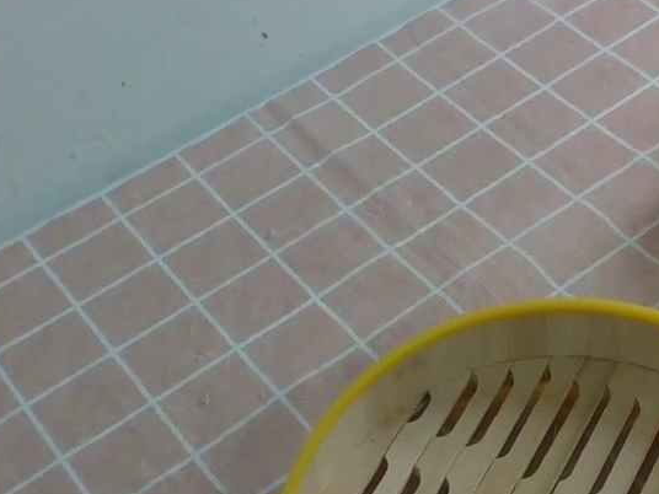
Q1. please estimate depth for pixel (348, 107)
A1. 26.6 in

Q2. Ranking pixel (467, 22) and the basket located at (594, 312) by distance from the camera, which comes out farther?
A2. Pixel (467, 22)

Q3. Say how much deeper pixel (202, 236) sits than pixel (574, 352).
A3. 5.5 in

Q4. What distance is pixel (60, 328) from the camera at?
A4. 23.2 in

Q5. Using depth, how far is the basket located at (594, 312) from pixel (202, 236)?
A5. 9.3 in

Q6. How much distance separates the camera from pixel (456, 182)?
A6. 24.4 in

